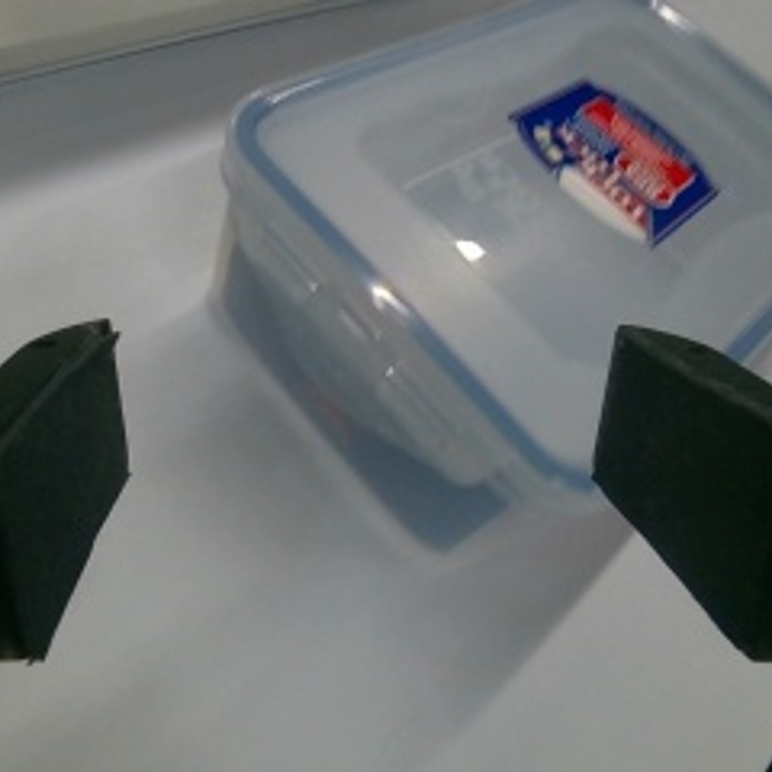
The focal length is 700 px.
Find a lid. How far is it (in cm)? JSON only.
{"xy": [564, 184], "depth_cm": 17.2}
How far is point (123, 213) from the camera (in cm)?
22.3
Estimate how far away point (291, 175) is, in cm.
15.3
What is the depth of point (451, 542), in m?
0.196
